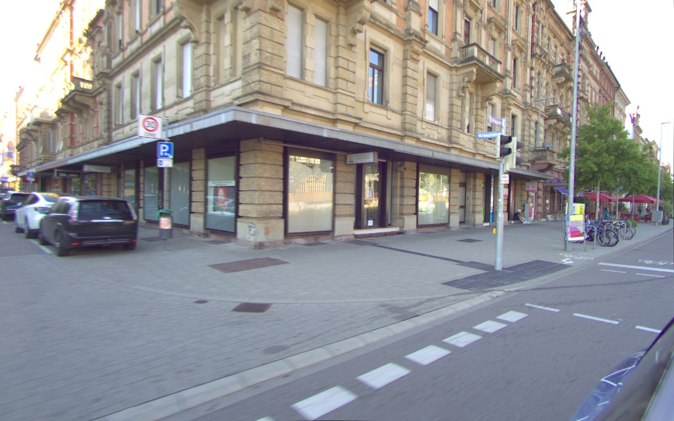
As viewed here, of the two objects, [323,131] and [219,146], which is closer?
[323,131]

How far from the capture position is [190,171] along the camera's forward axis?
12.9 m

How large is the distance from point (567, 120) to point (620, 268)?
26151mm

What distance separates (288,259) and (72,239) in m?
5.26

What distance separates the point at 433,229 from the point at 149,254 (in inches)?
486

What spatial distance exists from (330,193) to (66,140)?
26.4 metres

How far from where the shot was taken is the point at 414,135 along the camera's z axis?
15.4 metres

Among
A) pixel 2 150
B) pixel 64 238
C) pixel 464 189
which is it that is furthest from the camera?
pixel 2 150

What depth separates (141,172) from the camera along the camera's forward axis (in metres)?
16.9

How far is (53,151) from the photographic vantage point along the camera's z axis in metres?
32.6

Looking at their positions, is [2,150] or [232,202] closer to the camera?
[232,202]

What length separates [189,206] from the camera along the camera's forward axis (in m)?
12.9

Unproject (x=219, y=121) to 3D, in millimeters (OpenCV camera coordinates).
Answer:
(-2663, -1932, 8236)

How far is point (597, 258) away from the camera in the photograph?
1040cm

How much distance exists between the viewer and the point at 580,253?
1136 centimetres

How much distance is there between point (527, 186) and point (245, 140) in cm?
2275

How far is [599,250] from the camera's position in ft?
39.1

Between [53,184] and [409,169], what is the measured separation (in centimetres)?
3415

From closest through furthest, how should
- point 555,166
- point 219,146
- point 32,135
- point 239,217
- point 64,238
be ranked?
point 64,238
point 239,217
point 219,146
point 555,166
point 32,135

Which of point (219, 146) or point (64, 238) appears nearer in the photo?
point (64, 238)

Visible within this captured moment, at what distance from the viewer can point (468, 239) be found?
528 inches

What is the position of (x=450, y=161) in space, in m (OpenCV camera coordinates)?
(5.37, -1.98, 15.88)

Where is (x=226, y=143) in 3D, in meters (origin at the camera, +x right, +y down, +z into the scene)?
(-3.36, -1.94, 11.11)
